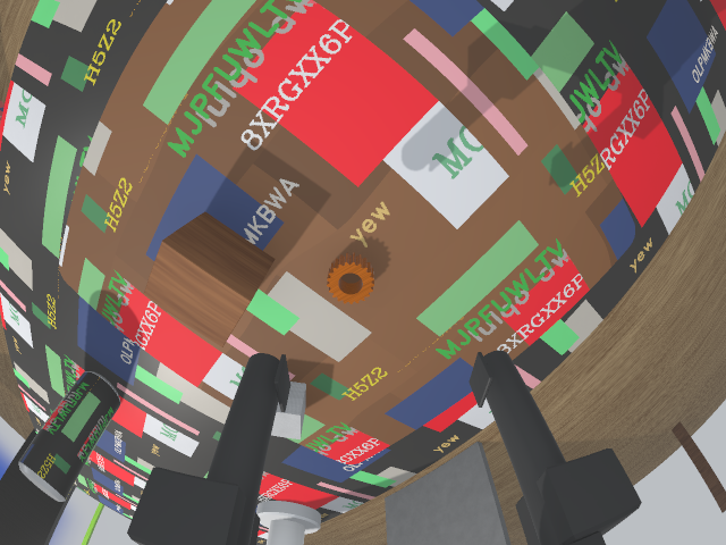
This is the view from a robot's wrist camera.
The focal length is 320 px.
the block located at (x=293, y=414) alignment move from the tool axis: 5.3 centimeters to the left, 9.2 centimeters down
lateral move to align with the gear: 1.4 centimeters to the left
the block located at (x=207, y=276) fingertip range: 8.7 centimeters
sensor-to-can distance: 16.6 centimeters
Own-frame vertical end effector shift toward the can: down
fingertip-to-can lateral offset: 25.9 centimeters to the left
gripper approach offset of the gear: 7.7 centimeters
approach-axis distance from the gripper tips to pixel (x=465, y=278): 8.1 centimeters
